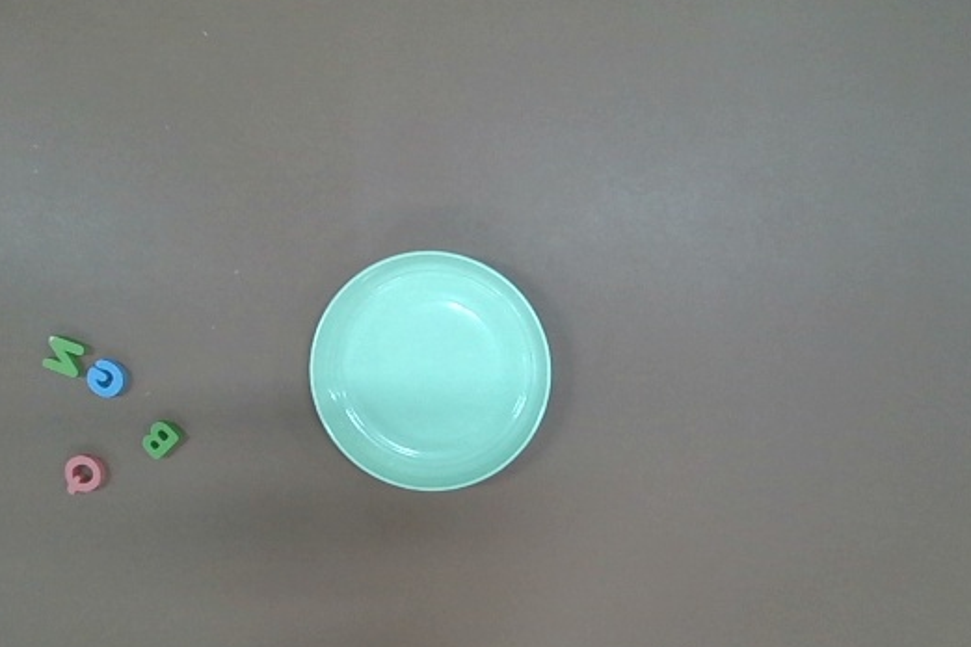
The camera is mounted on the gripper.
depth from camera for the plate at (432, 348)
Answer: About 611 mm from the camera.
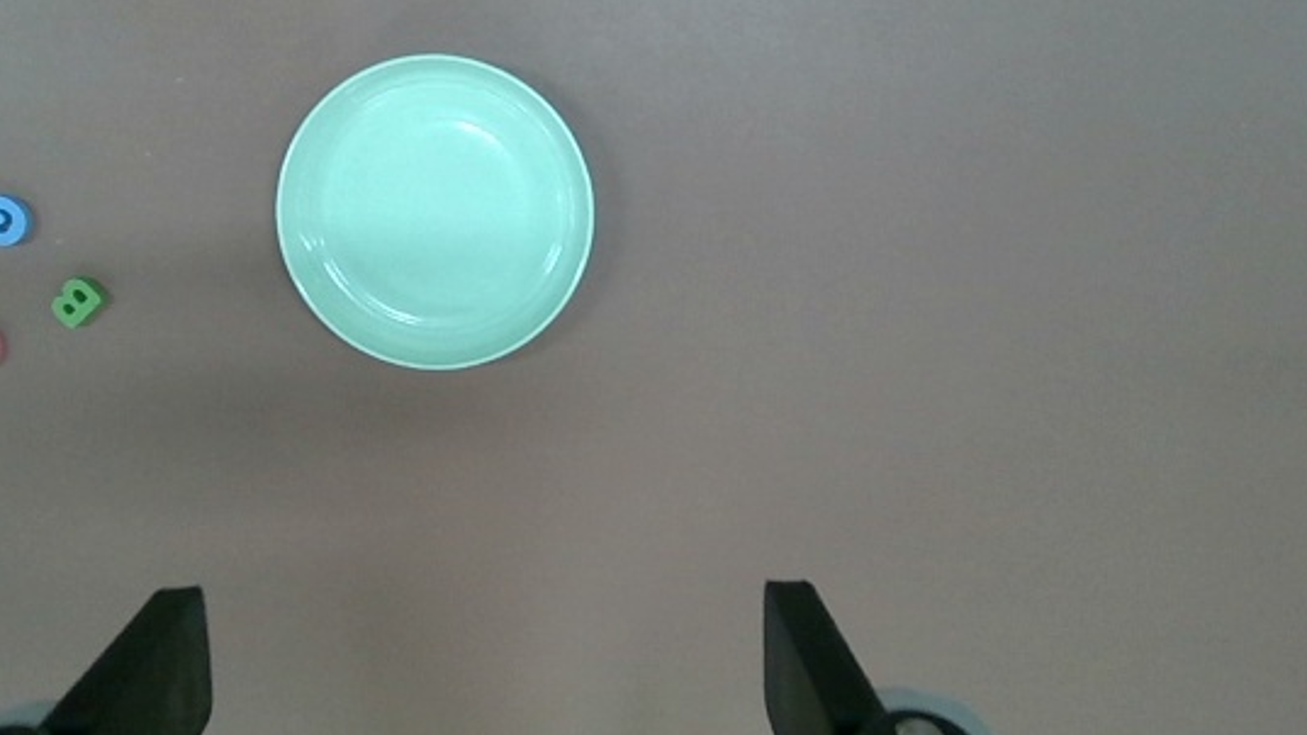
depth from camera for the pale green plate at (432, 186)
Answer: About 610 mm from the camera.
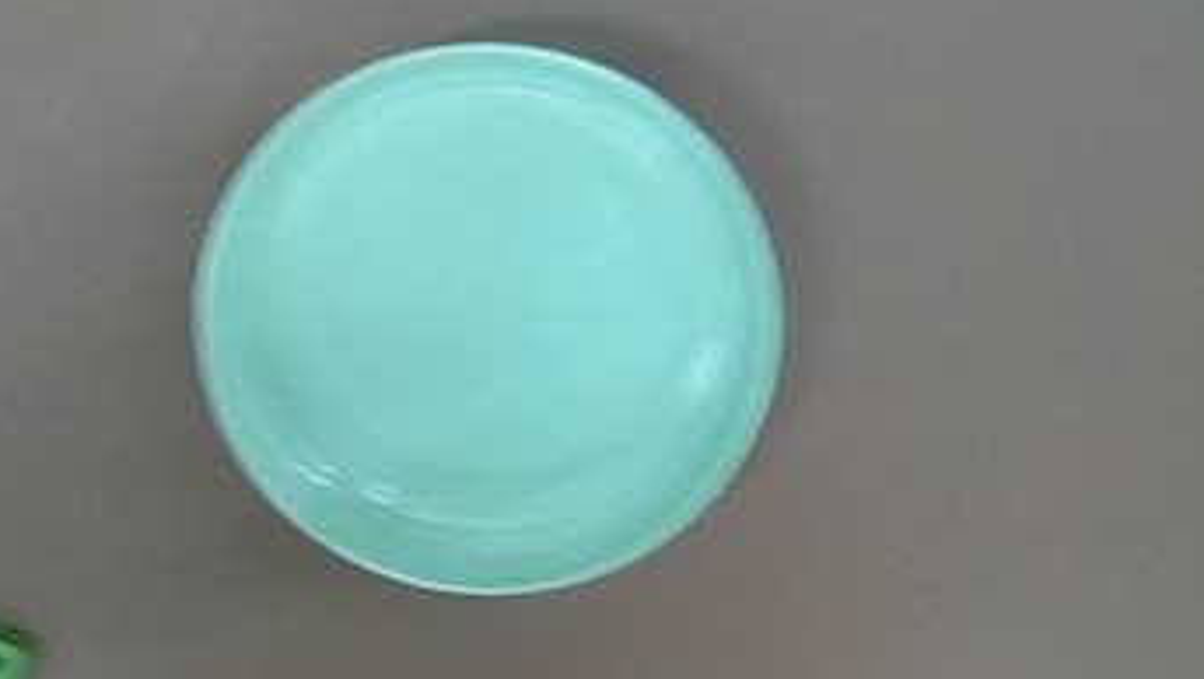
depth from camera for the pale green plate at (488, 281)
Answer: About 483 mm from the camera.
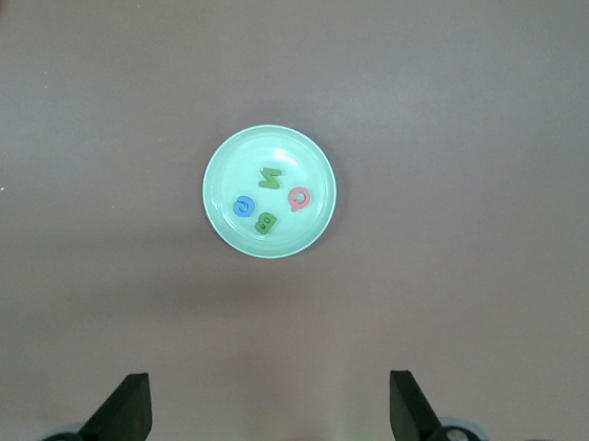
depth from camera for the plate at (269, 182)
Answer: About 622 mm from the camera.
